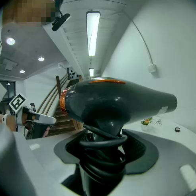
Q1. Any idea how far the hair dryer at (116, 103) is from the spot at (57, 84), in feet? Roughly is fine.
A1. 14 feet

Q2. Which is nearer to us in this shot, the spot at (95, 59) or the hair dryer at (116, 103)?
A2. the hair dryer at (116, 103)

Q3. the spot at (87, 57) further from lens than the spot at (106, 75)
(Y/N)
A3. N

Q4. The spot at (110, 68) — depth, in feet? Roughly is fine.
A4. 6 feet

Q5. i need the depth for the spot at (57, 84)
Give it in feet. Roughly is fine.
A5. 11 feet

